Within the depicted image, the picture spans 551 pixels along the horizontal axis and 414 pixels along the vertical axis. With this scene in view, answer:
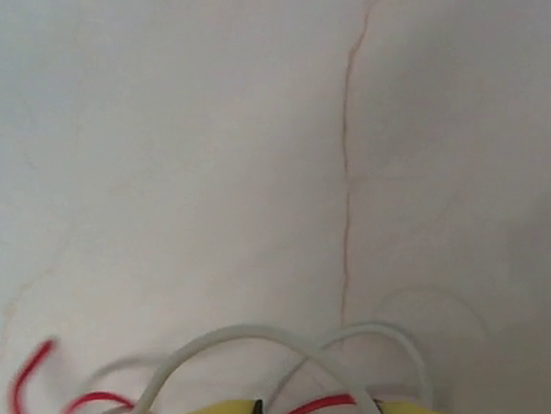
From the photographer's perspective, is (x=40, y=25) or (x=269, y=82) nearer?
(x=269, y=82)

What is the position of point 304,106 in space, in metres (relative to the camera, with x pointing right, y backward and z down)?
(0.006, -0.124, -0.022)

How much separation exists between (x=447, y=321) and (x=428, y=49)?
54mm

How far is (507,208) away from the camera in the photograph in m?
0.10

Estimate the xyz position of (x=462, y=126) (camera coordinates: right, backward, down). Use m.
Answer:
(0.036, -0.108, -0.016)

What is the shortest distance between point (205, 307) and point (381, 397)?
4.6 centimetres

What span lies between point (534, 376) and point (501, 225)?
2.8 cm

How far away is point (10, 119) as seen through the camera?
0.554 ft

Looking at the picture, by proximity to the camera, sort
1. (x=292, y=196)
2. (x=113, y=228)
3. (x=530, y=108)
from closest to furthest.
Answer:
(x=530, y=108) < (x=292, y=196) < (x=113, y=228)

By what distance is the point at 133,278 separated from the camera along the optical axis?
14.3 centimetres

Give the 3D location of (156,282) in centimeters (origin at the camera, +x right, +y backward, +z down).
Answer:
(-2.9, -14.0, 1.9)

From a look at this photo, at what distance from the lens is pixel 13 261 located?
16.4 centimetres

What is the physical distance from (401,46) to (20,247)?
0.12m

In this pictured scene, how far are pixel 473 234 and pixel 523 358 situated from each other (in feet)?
0.08

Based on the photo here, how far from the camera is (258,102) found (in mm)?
130

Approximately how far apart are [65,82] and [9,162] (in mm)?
30

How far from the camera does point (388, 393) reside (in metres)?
0.11

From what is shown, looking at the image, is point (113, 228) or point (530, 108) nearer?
point (530, 108)

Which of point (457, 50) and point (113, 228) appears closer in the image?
point (457, 50)

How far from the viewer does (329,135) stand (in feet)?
0.40

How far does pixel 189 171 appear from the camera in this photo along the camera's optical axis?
0.14m

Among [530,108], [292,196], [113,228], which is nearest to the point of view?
[530,108]

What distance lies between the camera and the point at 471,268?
0.343ft
